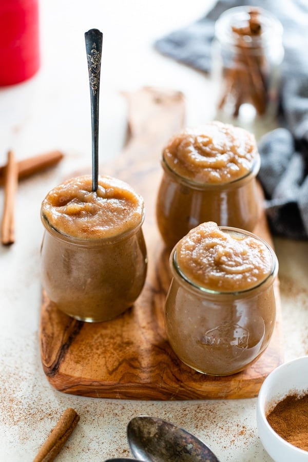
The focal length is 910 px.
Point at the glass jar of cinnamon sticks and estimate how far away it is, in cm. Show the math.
Location: (247, 62)
Edges: (246, 121), (247, 6)
Apparent size = √((247 - 246)² + (121 - 6)²) = 115 px
True size ≈ 10.2 cm
Depth = focal length × true size / apparent size = 910 × 10.2 / 115 = 80.7 cm
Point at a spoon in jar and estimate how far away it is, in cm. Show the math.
Location: (94, 92)
Edges: (94, 29), (95, 190)
Apparent size = √((95 - 94)² + (190 - 29)²) = 161 px
True size ≈ 9.5 cm
Depth = focal length × true size / apparent size = 910 × 9.5 / 161 = 53.7 cm
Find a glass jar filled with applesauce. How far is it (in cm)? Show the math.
Location: (220, 299)
Edges: (215, 374), (226, 228)
Apparent size = √((226 - 215)² + (374 - 228)²) = 146 px
True size ≈ 8.6 cm
Depth = focal length × true size / apparent size = 910 × 8.6 / 146 = 53.6 cm
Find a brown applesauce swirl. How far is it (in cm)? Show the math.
Location: (93, 208)
Edges: (41, 208), (143, 209)
Apparent size = √((143 - 41)² + (209 - 208)²) = 102 px
True size ≈ 6.2 cm
Depth = focal length × true size / apparent size = 910 × 6.2 / 102 = 55.3 cm
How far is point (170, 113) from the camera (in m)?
0.79
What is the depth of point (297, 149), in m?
0.75
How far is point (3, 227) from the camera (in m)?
0.68
